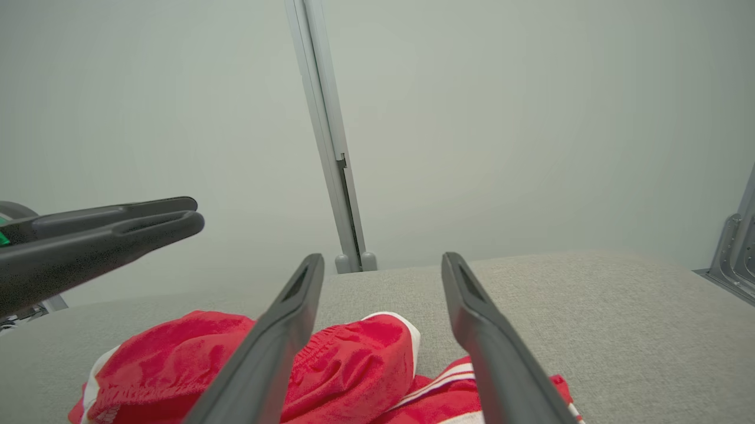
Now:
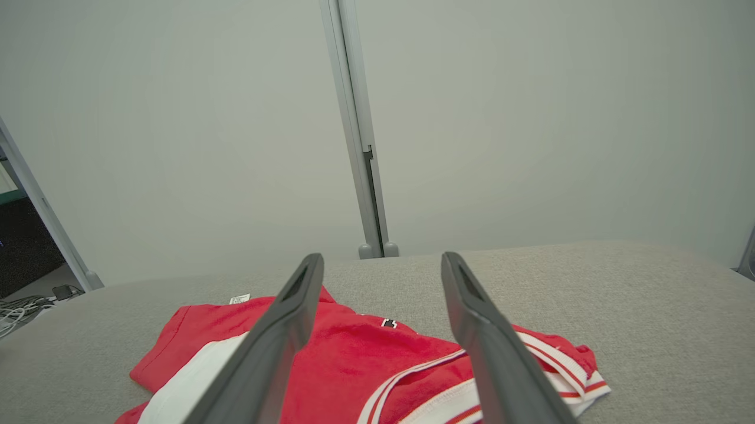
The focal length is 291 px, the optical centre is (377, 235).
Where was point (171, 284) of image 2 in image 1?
[127, 308]
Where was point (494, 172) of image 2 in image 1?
[470, 179]
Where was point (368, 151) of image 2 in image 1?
[341, 159]
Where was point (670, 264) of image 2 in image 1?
[645, 276]
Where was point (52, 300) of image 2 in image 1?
[12, 320]
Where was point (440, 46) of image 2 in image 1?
[411, 52]
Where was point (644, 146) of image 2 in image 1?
[616, 152]
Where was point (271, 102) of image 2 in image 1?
[238, 110]
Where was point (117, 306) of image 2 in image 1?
[66, 334]
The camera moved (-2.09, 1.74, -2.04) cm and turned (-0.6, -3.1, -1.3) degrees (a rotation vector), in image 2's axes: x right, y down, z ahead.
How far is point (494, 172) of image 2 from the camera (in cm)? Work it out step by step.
Match in image 1: (470, 179)
Lens distortion: small
Without the rotation = (470, 179) rotated by (0.6, 3.1, 1.3) degrees = (489, 177)
Parallax in x = 489 − 494 = -5 px, too small to triangulate
Depth ≈ 69.6 cm
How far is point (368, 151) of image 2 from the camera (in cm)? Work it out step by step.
Match in image 1: (341, 159)
Lens distortion: small
Without the rotation = (341, 159) rotated by (0.6, 3.1, 1.3) degrees = (359, 156)
Parallax in x = 359 − 368 = -9 px, too small to triangulate
Depth ≈ 71.2 cm
